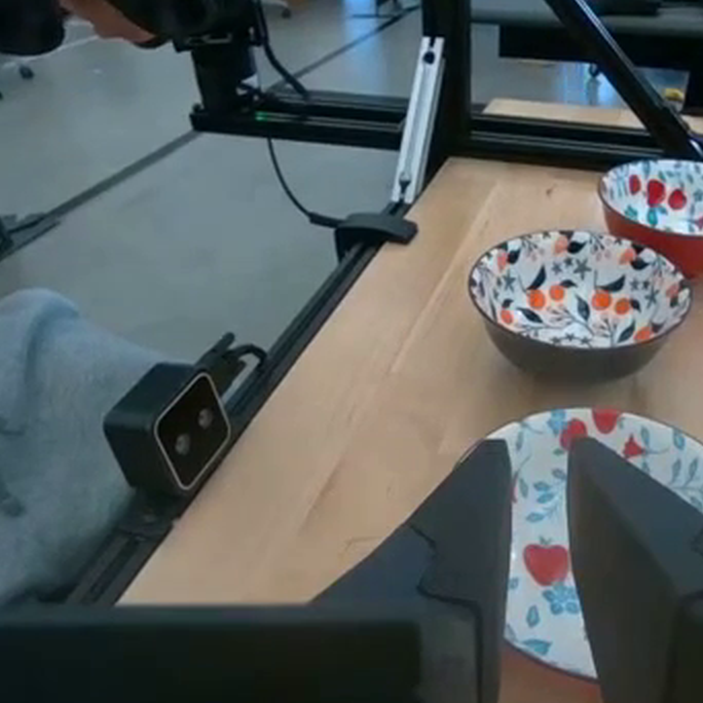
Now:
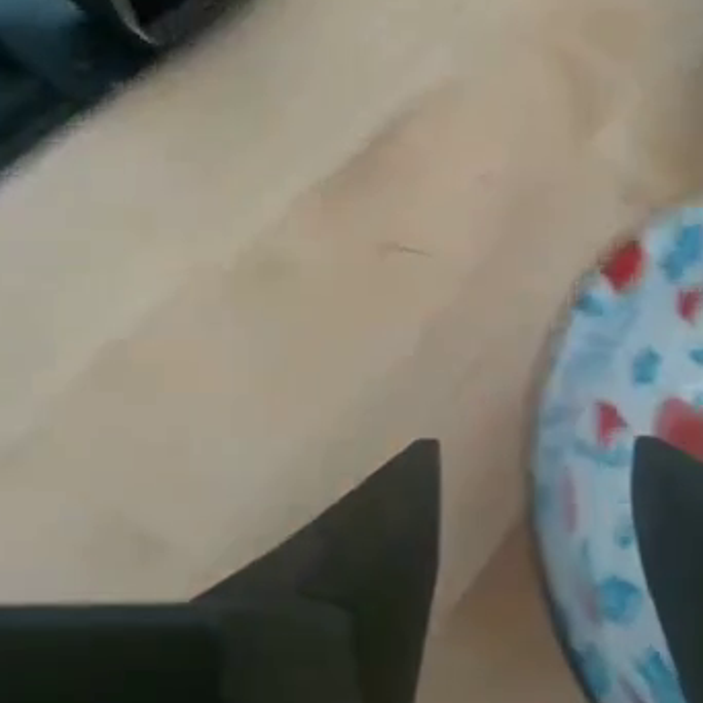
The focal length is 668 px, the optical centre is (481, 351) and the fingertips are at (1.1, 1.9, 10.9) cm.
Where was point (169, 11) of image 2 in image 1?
[199, 472]
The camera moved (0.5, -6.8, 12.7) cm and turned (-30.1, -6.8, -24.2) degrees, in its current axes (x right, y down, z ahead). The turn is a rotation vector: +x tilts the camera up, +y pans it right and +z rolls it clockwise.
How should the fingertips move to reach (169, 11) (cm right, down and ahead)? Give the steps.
In image 1: (199, 472)
Lens distortion: small
Corrected for the turn = (199, 472) rotated by (30.1, 6.8, 24.2) degrees = (319, 3)
Parallax in x = 319 - 169 = 150 px
Pixels from centre = 319 - 481 = -162 px
Depth = (focal length * move right - pixels from centre * move ahead) / parallax = (668 * 0.5 - (-162) * 12.7) / 150 = (334 - (-2057.4)) / 150 = 2391.4 / 150 = 15.9 cm
Right of the camera = (x - centre x) * depth / focal length = (169 - 481) * 15.9 / 668 = -7.4 cm
Down from the camera = (y - centre y) * depth / focal length = (11 - 351) * 15.9 / 668 = -8.1 cm
From the fingertips = (right, down, depth) - fingertips = (-7.4, -8.1, 15.9) - (1.1, 1.9, 10.9) = (-8.5, -10.0, 5.0) cm
Between the fingers? no
